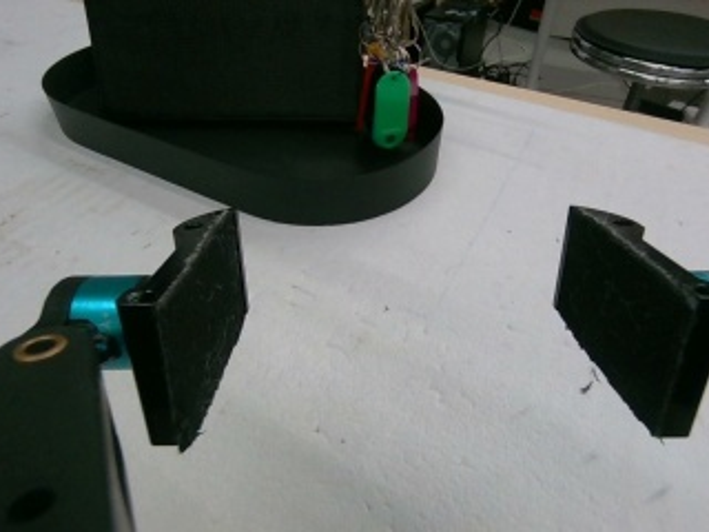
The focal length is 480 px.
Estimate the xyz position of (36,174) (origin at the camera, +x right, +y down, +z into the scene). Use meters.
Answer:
(-0.198, -0.057, 0.301)

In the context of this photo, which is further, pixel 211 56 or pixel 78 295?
pixel 211 56

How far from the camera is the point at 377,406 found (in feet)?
0.603

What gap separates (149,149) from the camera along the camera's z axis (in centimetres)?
28.4

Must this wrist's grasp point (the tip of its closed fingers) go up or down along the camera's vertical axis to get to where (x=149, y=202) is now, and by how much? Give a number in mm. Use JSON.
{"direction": "up", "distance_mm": 43}

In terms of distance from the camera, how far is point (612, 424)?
0.178m

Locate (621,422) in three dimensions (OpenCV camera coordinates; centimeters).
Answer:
(10.1, 5.9, 17.9)

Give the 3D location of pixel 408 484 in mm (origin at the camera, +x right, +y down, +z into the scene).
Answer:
(18, 74, 162)

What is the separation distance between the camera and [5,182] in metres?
0.294

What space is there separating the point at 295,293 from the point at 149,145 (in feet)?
0.442

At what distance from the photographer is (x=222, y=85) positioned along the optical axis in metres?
0.333

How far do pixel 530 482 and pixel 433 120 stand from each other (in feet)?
0.748

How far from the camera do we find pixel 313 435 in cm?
17.5

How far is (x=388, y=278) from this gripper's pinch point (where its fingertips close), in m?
0.123

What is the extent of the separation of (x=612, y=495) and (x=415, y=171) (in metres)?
0.178

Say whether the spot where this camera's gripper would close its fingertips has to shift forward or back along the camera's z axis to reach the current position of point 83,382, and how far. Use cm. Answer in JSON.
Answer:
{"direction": "back", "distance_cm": 5.1}

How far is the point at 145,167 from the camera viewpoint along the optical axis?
0.978ft

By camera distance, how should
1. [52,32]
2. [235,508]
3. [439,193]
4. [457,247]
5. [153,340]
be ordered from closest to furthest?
[153,340] < [235,508] < [457,247] < [439,193] < [52,32]

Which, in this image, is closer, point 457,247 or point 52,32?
point 457,247

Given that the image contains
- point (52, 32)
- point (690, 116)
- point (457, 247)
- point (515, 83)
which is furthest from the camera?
point (515, 83)

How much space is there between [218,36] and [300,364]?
0.240 metres

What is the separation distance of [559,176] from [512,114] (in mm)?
89

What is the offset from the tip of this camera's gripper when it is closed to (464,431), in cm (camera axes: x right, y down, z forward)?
(2.9, 5.4, 6.4)

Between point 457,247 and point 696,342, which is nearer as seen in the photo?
point 696,342

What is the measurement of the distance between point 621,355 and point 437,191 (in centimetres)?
21.3

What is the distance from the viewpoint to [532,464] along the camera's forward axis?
167 mm

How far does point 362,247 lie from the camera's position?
252 millimetres
